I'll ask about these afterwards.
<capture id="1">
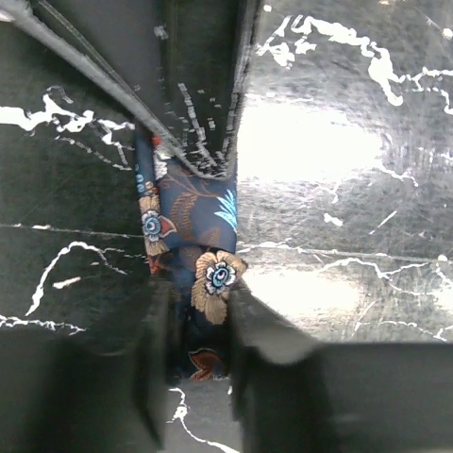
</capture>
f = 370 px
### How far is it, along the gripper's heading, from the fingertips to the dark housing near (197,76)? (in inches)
0.7 inches

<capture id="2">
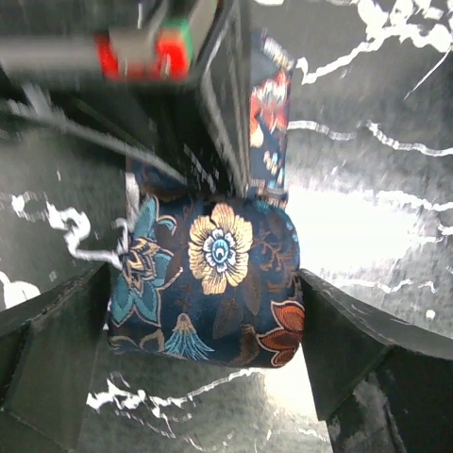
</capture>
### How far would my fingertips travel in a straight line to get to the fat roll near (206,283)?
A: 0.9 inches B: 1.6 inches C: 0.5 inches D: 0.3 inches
A

